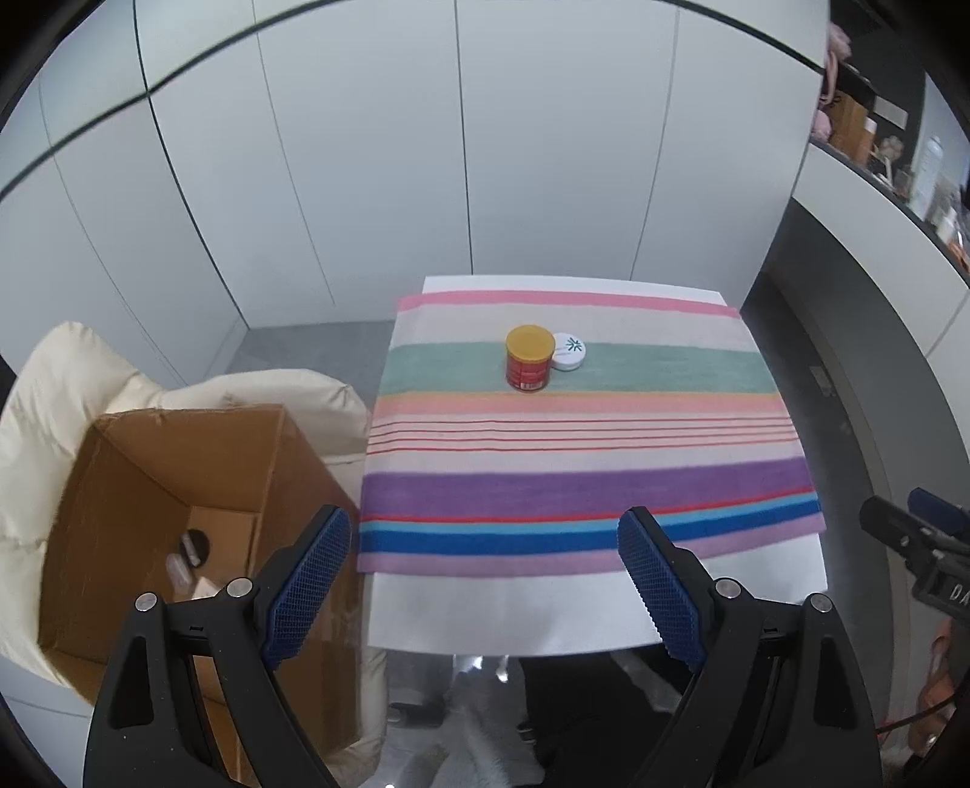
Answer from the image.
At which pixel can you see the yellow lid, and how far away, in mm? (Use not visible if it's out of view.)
(530, 359), 395 mm
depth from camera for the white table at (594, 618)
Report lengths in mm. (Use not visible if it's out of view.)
298
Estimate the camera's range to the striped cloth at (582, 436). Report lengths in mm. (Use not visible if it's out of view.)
407
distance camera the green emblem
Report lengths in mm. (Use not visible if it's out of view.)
458
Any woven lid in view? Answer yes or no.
no
